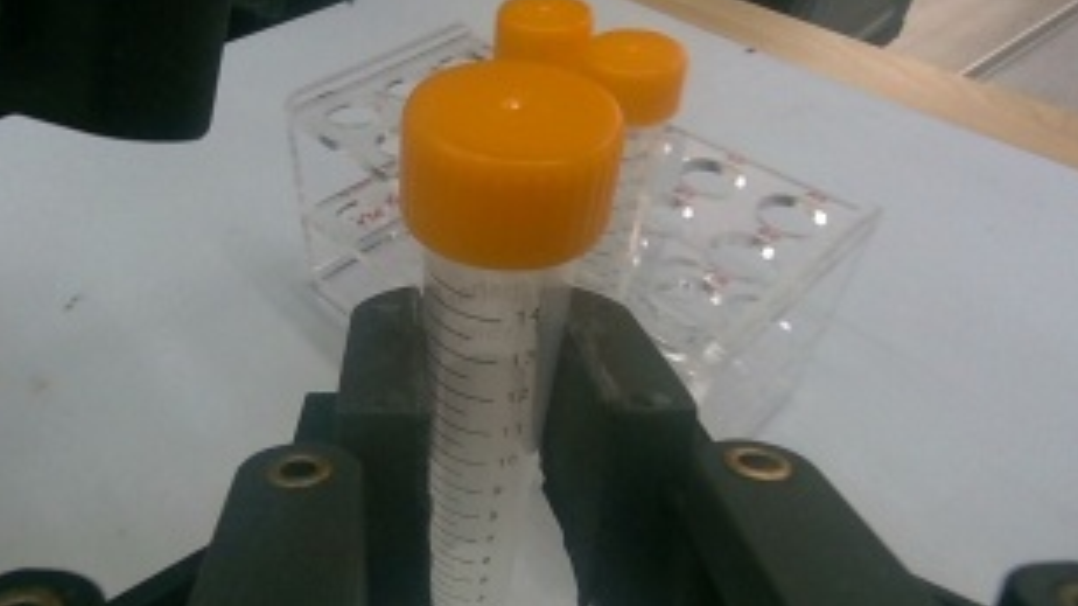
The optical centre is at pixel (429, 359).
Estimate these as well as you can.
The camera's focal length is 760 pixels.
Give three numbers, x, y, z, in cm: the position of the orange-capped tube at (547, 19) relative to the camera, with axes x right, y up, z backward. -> [2.5, 7.2, -15.9]
